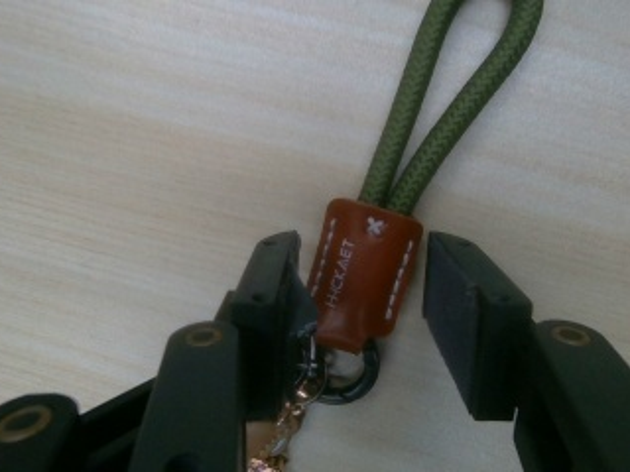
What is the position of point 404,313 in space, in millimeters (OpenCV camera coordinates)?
(26, 23, 125)

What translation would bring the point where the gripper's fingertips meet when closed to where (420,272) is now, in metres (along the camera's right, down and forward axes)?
(0.017, 0.003, 0.003)

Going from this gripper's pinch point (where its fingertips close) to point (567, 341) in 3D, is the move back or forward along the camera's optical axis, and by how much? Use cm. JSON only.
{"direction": "back", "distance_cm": 4.6}

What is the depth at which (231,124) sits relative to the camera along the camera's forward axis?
12.4 centimetres

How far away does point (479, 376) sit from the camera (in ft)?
0.24

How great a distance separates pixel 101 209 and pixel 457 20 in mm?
117

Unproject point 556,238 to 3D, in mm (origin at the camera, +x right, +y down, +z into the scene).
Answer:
(66, 1, 116)

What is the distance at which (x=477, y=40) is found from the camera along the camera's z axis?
4.39 inches

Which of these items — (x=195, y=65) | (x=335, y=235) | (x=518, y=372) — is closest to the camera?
(x=518, y=372)

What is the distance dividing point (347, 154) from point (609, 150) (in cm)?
6.9

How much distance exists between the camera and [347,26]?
0.12 metres

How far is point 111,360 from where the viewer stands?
0.461 ft

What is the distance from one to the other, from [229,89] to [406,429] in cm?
11.4

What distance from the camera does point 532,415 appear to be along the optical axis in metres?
0.07

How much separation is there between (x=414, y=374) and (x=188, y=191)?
0.285 ft

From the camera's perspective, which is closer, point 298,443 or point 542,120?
point 542,120

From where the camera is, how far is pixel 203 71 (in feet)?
0.40

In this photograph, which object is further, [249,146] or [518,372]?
[249,146]

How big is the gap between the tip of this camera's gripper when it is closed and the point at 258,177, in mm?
38

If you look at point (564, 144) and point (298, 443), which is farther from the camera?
point (298, 443)

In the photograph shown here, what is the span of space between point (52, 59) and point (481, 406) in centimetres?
14.7

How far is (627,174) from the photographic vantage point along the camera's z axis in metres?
0.11

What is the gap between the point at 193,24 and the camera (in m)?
0.12

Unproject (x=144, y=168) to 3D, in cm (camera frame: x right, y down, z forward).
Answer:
(-5.1, -2.0, 13.0)

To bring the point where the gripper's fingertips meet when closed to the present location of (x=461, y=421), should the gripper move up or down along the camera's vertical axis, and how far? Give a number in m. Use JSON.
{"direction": "down", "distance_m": 0.049}

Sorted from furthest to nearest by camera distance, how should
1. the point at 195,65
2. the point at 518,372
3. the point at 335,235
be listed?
the point at 195,65
the point at 335,235
the point at 518,372

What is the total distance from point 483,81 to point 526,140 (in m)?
0.02
